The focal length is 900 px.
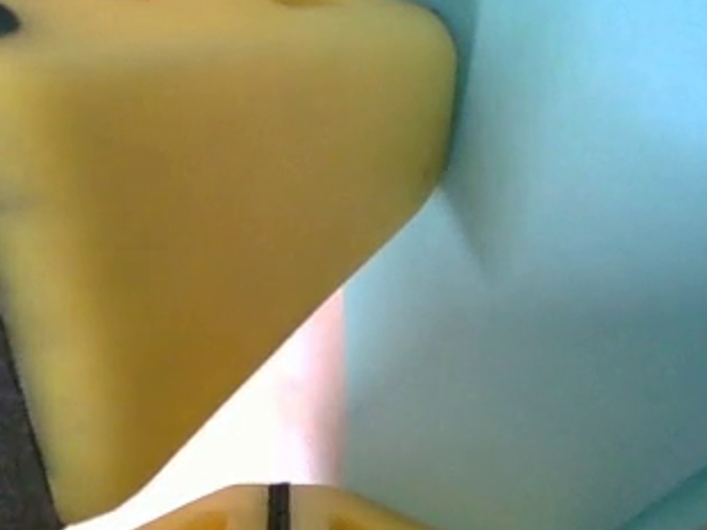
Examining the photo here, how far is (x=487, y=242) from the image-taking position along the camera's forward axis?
75mm

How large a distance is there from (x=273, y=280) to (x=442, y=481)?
0.035 m

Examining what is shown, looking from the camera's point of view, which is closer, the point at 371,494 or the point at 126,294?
the point at 126,294

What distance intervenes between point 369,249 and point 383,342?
0.068ft

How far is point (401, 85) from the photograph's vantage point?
6.1cm

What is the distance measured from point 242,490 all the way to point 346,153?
4.3 centimetres

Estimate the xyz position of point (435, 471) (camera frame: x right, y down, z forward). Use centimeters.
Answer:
(0.7, 1.9, 8.6)

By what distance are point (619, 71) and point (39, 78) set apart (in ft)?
0.130

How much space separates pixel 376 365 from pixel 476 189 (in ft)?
0.076

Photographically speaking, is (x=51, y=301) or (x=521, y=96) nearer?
(x=51, y=301)

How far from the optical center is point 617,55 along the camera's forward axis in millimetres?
61

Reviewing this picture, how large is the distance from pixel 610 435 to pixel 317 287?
0.025m

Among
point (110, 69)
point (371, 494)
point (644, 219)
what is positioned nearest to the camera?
point (110, 69)

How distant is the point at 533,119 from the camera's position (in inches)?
2.67

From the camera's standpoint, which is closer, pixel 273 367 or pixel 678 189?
pixel 678 189

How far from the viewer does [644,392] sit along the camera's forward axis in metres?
0.067

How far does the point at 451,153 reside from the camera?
7.5cm

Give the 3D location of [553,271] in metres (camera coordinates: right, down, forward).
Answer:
(0.015, 0.000, 0.070)

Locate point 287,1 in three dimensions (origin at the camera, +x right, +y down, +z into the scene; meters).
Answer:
(-0.004, -0.018, 0.058)

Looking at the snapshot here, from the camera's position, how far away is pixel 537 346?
7.3 cm

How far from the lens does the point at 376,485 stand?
94 mm

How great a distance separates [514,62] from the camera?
68 millimetres

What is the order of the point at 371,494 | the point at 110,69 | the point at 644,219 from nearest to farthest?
the point at 110,69 < the point at 644,219 < the point at 371,494
